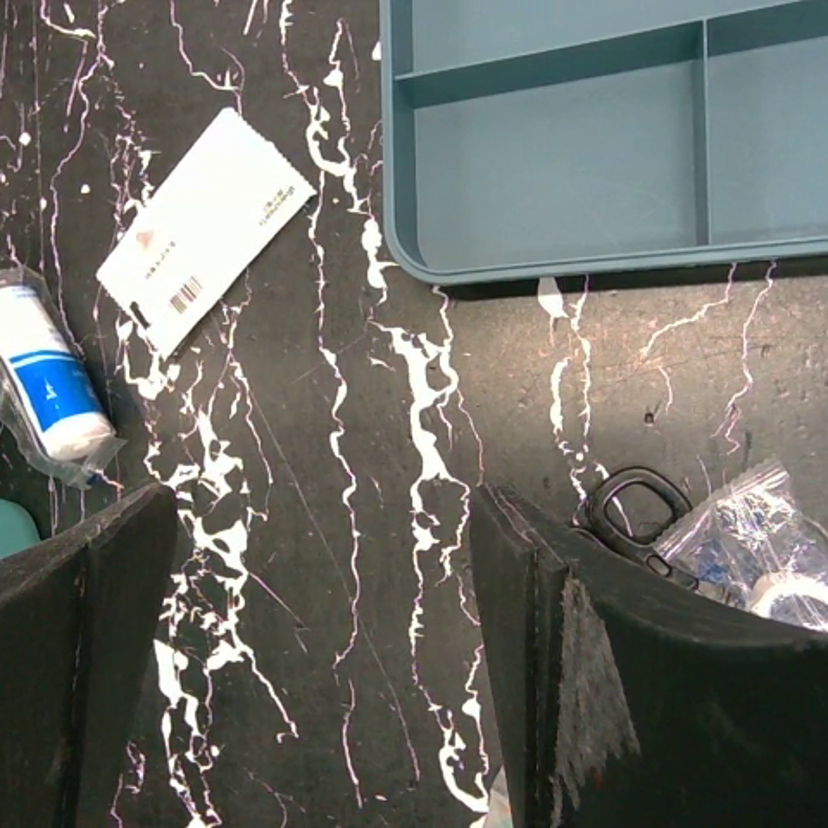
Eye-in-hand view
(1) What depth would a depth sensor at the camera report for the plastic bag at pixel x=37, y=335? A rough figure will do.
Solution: Roughly 31 centimetres from the viewpoint.
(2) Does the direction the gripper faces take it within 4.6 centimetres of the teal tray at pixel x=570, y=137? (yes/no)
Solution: no
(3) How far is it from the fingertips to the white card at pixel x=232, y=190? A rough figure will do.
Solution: The gap is 19 centimetres.
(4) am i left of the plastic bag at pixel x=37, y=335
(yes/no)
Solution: no
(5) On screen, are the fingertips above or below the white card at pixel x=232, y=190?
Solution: In the picture, the fingertips are below the white card at pixel x=232, y=190.
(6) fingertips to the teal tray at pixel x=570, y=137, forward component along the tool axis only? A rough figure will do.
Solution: About 16 centimetres along the axis.
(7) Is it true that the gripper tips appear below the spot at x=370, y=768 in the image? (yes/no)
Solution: No.
